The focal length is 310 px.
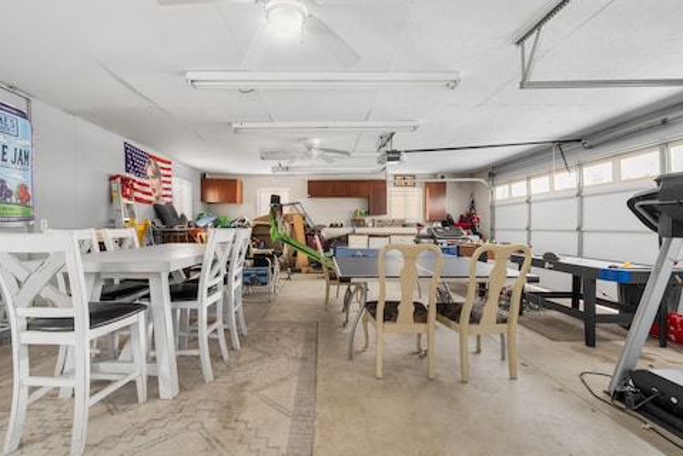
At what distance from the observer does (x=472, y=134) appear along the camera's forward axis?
17.1 feet

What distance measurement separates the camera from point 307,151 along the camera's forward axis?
545cm

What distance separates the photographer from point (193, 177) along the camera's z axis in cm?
761

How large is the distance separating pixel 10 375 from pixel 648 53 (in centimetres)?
593

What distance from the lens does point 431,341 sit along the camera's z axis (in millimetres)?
2417

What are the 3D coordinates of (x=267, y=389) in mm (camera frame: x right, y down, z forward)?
(-550, 1153, 2159)

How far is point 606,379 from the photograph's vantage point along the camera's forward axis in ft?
8.40

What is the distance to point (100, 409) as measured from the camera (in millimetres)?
1833

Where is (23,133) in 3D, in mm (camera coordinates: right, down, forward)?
(-3532, -1048, 3059)

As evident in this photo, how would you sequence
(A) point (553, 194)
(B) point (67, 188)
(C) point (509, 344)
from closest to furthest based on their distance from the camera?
(C) point (509, 344) < (B) point (67, 188) < (A) point (553, 194)

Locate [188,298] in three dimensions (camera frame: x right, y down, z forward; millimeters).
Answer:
(-1235, 560, 2341)

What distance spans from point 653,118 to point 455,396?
4.69 metres

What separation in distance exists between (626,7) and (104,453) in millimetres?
4187

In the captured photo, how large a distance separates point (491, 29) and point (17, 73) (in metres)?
4.28

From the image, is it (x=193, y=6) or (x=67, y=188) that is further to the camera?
(x=67, y=188)

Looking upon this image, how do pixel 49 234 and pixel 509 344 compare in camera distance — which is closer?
pixel 49 234

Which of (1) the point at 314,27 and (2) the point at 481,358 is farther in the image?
(2) the point at 481,358

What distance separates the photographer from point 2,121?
2.83m

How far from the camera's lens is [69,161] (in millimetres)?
3712

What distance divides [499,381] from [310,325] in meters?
1.95

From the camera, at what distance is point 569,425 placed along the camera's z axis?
6.38 ft

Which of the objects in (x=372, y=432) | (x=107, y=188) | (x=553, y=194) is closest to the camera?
(x=372, y=432)

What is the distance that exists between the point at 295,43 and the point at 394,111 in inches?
77.0
